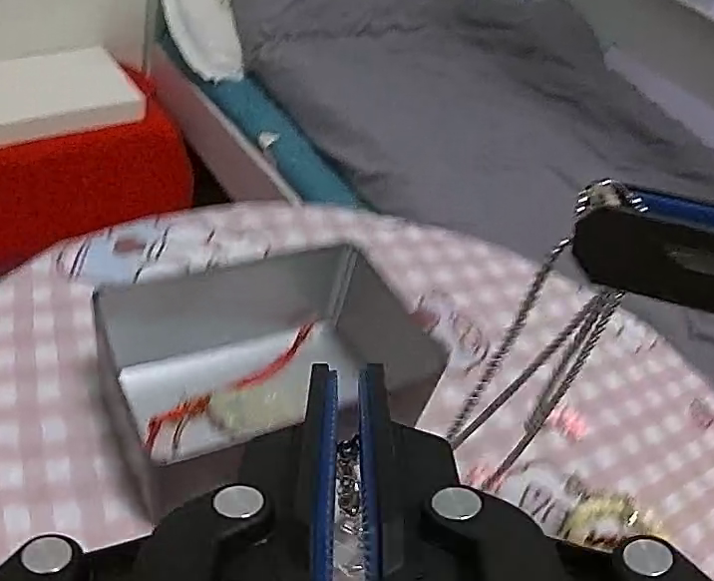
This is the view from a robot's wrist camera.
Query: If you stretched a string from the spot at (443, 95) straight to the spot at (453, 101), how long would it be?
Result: 0.024 m.
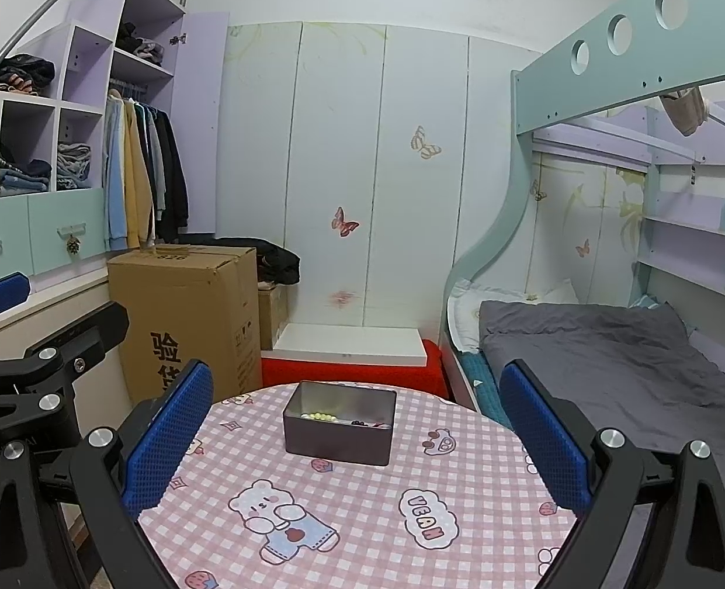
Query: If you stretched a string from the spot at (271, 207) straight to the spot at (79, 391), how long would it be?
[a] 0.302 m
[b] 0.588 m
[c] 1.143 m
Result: c
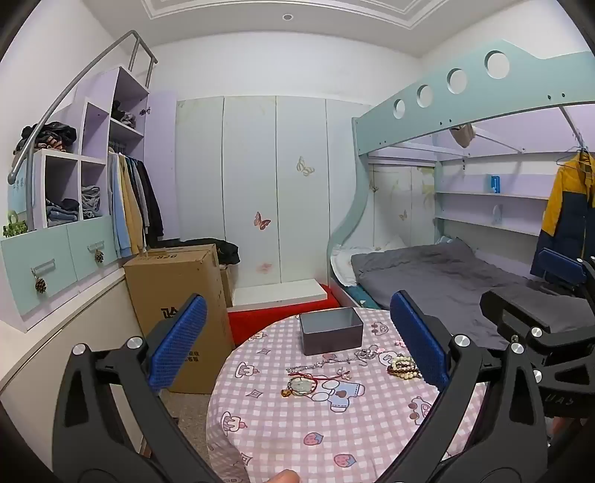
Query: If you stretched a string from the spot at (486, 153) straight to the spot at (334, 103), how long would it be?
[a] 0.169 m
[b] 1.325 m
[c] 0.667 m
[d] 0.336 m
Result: b
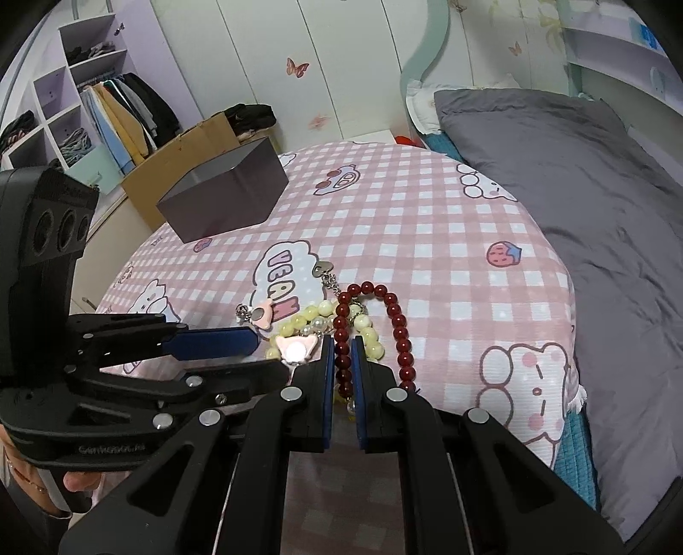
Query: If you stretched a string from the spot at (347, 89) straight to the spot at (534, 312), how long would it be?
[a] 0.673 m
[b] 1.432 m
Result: b
